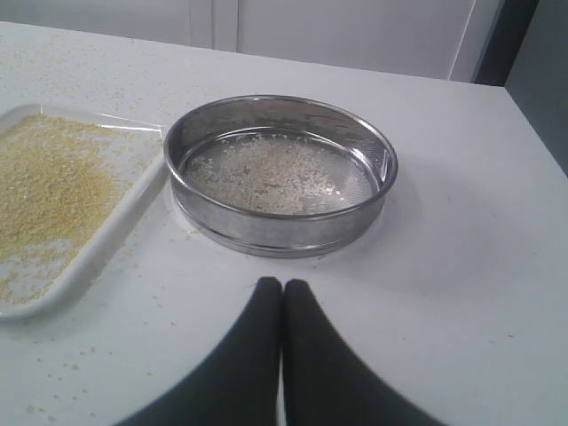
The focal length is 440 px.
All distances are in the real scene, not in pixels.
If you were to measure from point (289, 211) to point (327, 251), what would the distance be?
5.7 cm

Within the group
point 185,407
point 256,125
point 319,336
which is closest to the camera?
point 185,407

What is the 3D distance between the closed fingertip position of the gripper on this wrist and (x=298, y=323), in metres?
0.030

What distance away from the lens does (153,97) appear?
0.560 meters

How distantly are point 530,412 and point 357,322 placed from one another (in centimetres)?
10.9

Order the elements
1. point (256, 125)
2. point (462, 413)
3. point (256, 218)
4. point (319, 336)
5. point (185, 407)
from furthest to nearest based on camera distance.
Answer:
point (256, 125)
point (256, 218)
point (462, 413)
point (319, 336)
point (185, 407)

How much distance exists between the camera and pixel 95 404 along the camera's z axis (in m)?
0.241

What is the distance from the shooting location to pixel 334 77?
658 mm

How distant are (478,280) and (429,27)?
27.28 inches

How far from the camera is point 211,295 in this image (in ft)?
1.006

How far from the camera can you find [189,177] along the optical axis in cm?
41.8

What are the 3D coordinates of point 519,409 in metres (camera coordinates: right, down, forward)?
(0.137, 0.125, 0.255)

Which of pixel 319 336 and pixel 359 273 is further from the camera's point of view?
pixel 359 273

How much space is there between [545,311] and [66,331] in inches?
12.85

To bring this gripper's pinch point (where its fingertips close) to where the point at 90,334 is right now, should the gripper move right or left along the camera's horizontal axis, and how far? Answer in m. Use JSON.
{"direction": "left", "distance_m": 0.120}

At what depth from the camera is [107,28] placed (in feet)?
3.248

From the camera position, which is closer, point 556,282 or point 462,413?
point 462,413

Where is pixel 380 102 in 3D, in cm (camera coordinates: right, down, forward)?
(13.2, -12.4, 59.6)

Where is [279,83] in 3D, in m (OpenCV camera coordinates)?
(-0.005, -0.156, 0.623)

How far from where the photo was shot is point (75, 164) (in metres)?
0.423

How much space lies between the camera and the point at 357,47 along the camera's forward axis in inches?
36.46

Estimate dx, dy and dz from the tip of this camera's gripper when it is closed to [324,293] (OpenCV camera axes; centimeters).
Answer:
(3.1, 4.0, 19.5)

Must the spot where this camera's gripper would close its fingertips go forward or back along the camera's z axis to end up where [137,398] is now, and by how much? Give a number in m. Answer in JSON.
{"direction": "forward", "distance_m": 0.125}

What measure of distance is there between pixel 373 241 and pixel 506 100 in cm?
39.7

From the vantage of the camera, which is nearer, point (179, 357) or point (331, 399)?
point (331, 399)

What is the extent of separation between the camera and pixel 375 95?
614mm

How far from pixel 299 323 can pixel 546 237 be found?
14.57 inches
